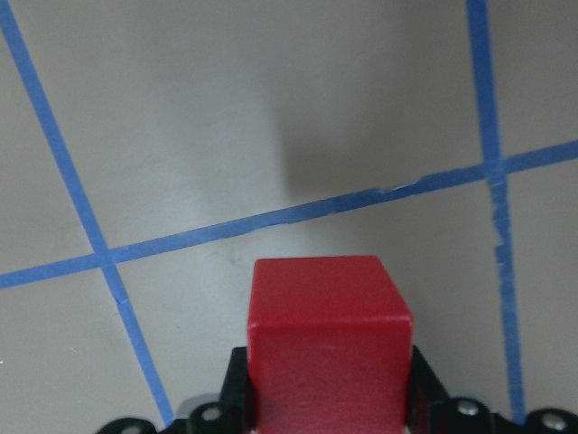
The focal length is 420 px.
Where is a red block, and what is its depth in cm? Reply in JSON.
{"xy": [330, 325], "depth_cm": 12.4}
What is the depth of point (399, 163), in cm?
23.6
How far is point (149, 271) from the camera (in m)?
0.268
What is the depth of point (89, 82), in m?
0.233
